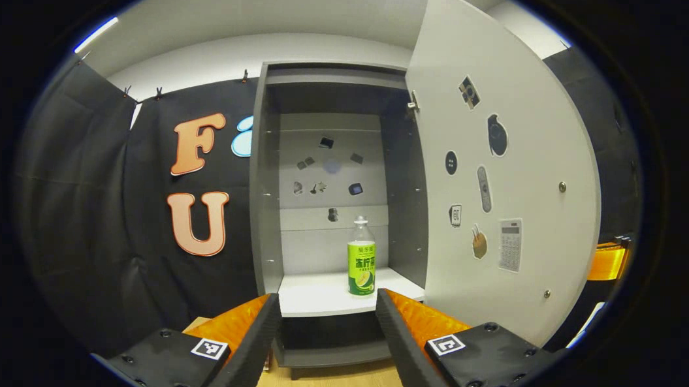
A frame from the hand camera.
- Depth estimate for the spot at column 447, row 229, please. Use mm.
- about 355 mm
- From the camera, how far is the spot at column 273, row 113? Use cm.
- about 50.6 cm
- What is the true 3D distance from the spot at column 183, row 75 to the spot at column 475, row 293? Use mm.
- about 1706 mm
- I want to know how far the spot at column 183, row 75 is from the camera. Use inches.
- about 31.9 in
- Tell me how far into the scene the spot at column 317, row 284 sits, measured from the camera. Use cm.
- about 52.1 cm
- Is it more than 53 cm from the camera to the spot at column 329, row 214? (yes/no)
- yes
